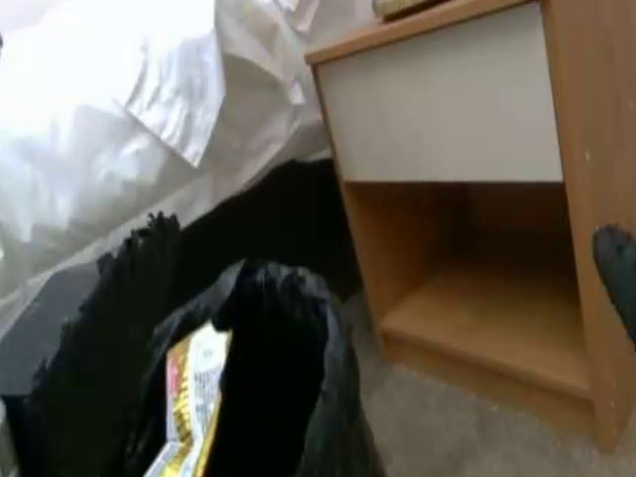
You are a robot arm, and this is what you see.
The camera depth at the surface at <13, 391> is 7.4 centimetres.
The camera depth at the surface at <123, 11> is 64.8 centimetres.
The camera depth at the surface at <116, 207> is 64.5 centimetres.
The camera depth at the surface at <418, 169> is 67.6 centimetres.
The camera depth at the surface at <560, 316> is 71.5 centimetres.
